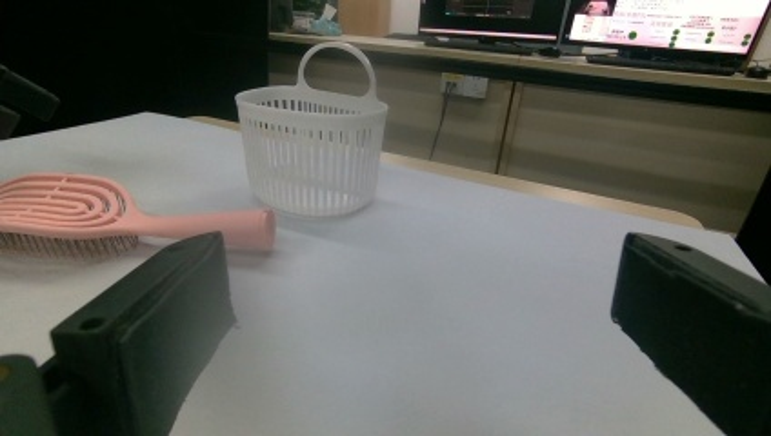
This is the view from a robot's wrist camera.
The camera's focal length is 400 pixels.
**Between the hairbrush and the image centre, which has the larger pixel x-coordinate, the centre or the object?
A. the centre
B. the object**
A.

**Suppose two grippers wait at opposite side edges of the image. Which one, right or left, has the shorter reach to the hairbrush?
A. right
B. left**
B.

